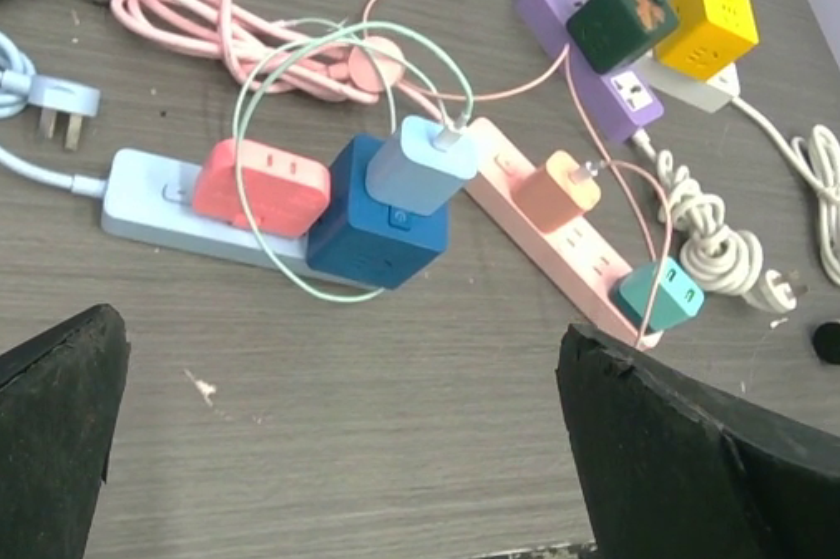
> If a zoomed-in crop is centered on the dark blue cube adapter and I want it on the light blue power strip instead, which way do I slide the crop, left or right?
left
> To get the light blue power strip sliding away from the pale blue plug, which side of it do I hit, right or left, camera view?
right
